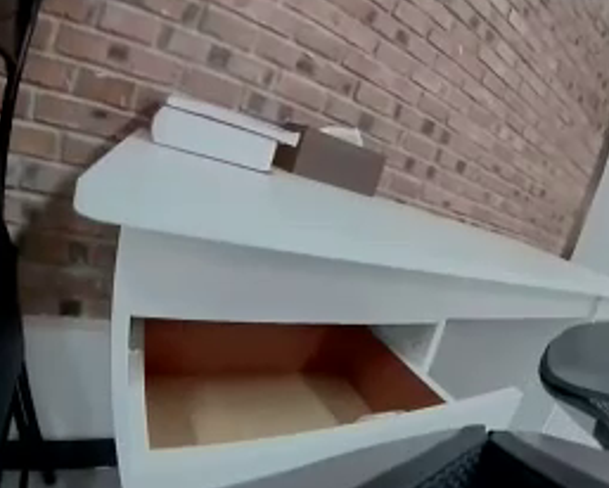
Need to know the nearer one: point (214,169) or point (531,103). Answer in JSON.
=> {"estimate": "point (214,169)"}
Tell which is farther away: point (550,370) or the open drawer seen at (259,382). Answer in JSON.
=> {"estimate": "open drawer seen at (259,382)"}
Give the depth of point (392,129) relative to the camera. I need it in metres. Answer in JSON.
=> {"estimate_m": 0.917}
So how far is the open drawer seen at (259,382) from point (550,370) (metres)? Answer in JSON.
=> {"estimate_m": 0.438}
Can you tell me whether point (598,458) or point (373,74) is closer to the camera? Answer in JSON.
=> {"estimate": "point (598,458)"}
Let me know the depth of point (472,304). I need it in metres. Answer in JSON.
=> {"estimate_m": 0.420}
